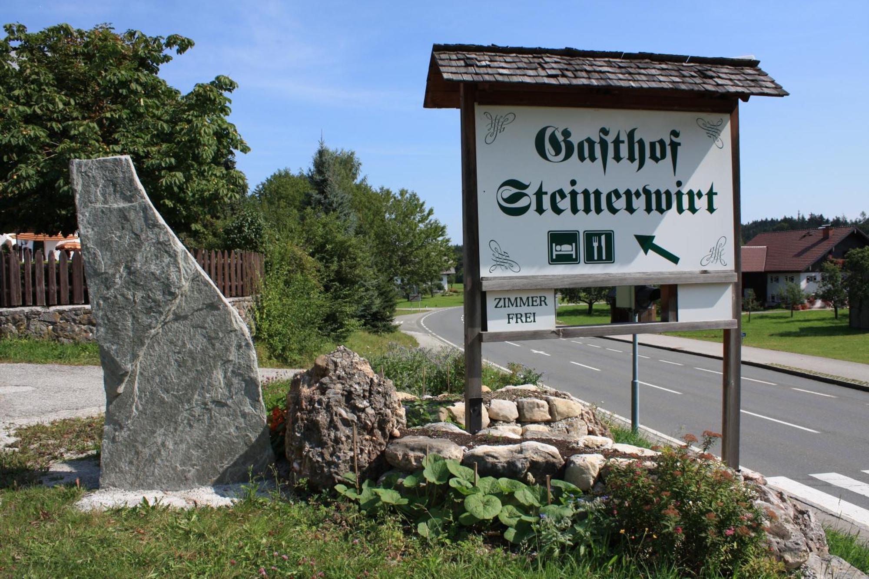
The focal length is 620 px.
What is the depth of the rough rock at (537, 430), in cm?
585.2
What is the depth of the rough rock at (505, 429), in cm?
584.0
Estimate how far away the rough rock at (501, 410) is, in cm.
657.4
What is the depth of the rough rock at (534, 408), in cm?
668.0
